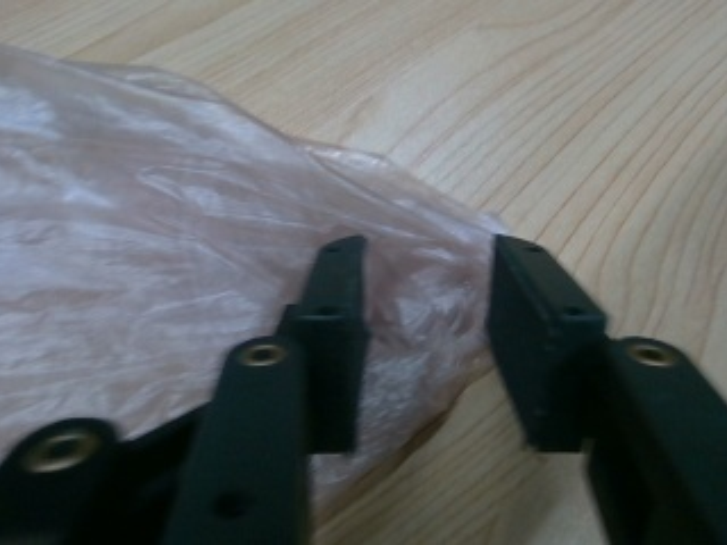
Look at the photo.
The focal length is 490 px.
Out of pixel (321, 434) and the bag near (114, 228), closest to the camera is pixel (321, 434).
From the viewpoint of this photo, pixel (594, 428) is 2.9 inches away.
Between pixel (485, 418) and pixel (162, 44), the one more in the foreground is pixel (485, 418).
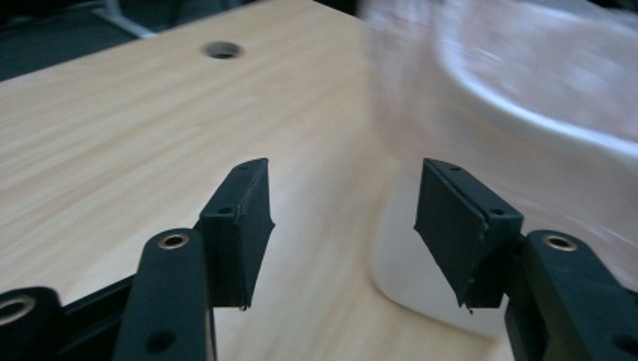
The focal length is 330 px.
Out of pixel (209, 83) and pixel (136, 236), closest to the camera is pixel (136, 236).
From the viewpoint of this photo, pixel (38, 106) is 11.7 inches away.
Between pixel (142, 53) and pixel (184, 103), the one more in the foreground is pixel (184, 103).
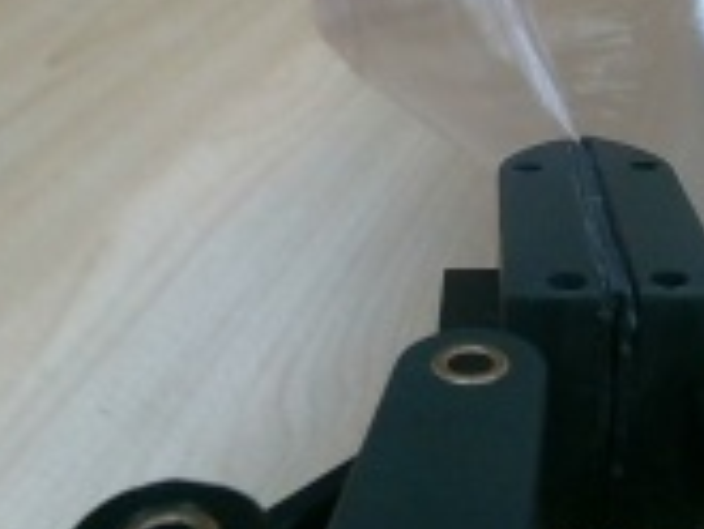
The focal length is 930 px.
Out of pixel (100, 475) and the bag near (539, 100), closest to the camera is the bag near (539, 100).
From the viewpoint of this photo, pixel (300, 19) is 12.7 inches away.
Between pixel (300, 287) and pixel (49, 95), the one more in the foreground is pixel (300, 287).
